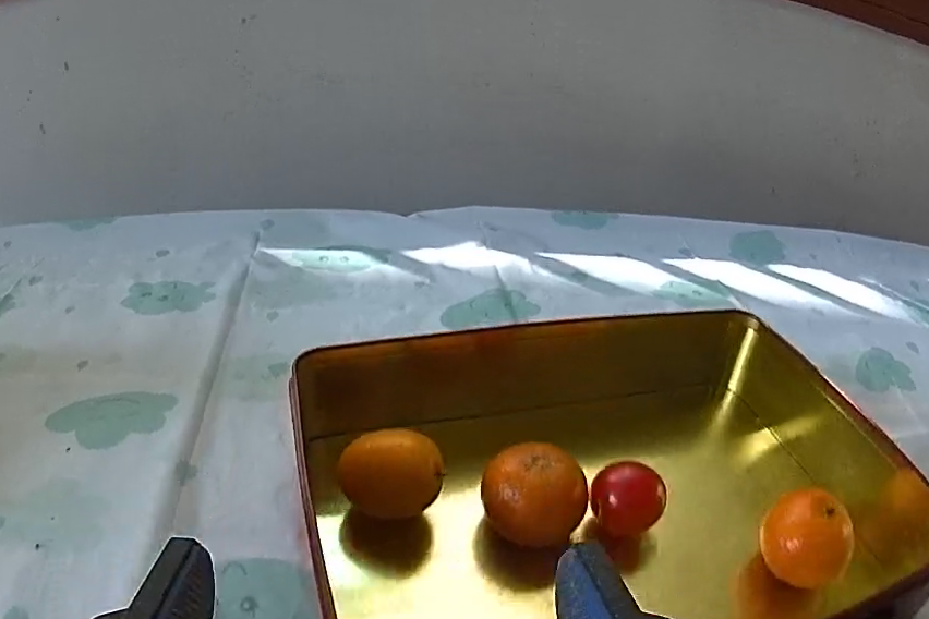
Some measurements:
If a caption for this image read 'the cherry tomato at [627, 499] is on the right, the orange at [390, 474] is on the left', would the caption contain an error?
No.

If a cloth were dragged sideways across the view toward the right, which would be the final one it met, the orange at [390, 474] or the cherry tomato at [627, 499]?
The cherry tomato.

